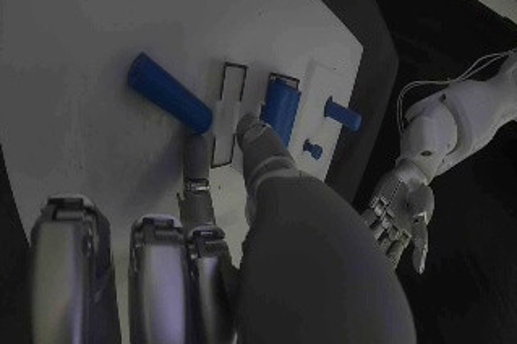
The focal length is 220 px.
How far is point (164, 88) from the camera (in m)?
0.103
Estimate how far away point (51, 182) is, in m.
0.089
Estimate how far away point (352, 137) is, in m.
0.415
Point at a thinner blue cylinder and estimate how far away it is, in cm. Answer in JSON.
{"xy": [146, 78], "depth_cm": 9.5}
